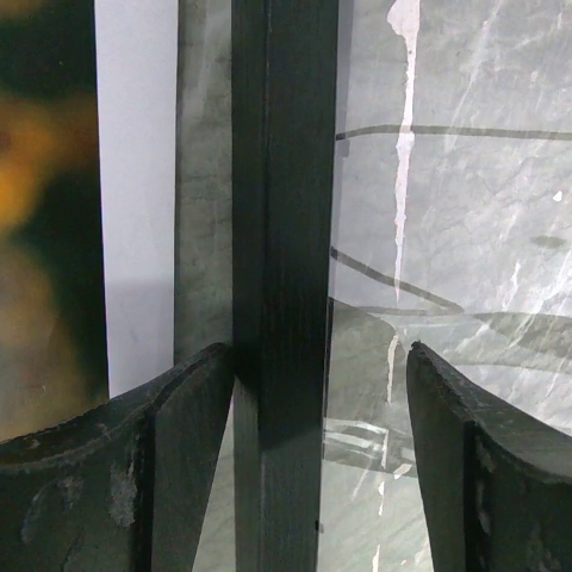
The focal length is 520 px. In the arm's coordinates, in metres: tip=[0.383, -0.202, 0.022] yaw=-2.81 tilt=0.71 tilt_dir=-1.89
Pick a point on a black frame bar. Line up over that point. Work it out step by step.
Black frame bar: pixel (285, 30)
Going straight down, the gripper lands at: (313, 349)
Error right in the image ≈ -0.007 m
Error up in the image ≈ 0.083 m
Image right, in the arm's axes = (cos(yaw), sin(yaw)) = (cos(-2.81), sin(-2.81)) = (-0.946, -0.326)
Image up, in the arm's axes = (-sin(yaw), cos(yaw)) = (0.326, -0.946)
Move = error right · image right + error up · image up = -0.007 · (-0.946, -0.326) + 0.083 · (0.326, -0.946) = (0.034, -0.076) m
Goal = tip + move = (0.383, -0.202) + (0.034, -0.076) = (0.417, -0.278) m
Length of the move = √(0.034² + (-0.076)²) = 0.083 m
Lined up already (within 0.02 m)? 0.083 ≥ 0.02, so no
